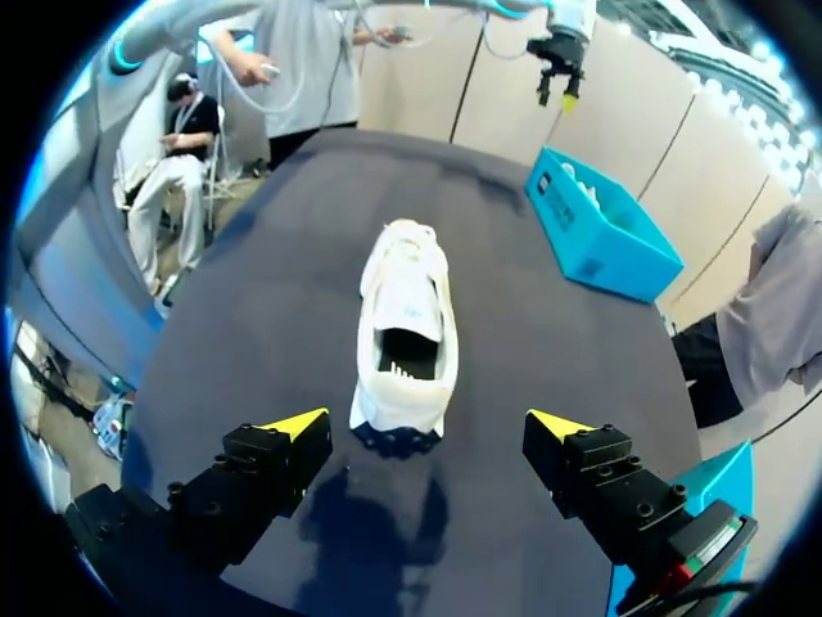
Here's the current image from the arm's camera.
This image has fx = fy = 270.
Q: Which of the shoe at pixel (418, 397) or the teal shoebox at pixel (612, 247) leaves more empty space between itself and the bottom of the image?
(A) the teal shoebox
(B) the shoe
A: A
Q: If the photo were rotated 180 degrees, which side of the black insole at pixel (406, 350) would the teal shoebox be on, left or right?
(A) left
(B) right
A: A
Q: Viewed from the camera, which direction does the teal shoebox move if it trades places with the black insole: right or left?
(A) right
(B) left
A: B
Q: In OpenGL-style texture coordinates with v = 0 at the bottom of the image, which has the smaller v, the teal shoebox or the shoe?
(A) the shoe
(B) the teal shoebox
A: A
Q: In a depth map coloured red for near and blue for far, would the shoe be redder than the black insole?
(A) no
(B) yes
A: B
